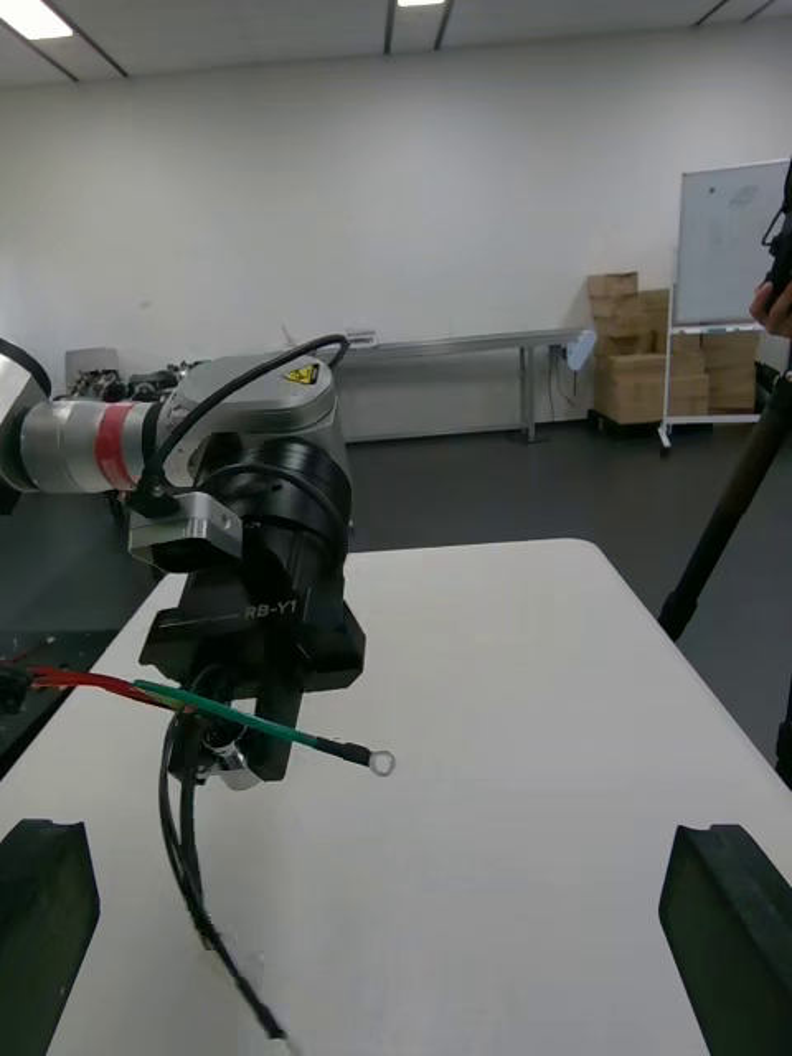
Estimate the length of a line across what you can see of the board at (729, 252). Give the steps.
Real size: about 91.6 cm
Edges: (725, 322), (735, 169)
Size in the image = sqrt((735 - 725)^2 + (322 - 169)^2) = 153 px
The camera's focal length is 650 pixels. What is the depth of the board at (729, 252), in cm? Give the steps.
Depth = focal length * real size / size in the image = 650 * 91.6 / 153 = 389.2 cm
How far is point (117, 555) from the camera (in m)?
3.518
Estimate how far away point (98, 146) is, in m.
4.713
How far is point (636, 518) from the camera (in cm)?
348.6
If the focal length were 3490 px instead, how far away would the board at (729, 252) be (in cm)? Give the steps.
Depth = focal length * real size / size in the image = 3490 * 91.6 / 153 = 2089.4 cm
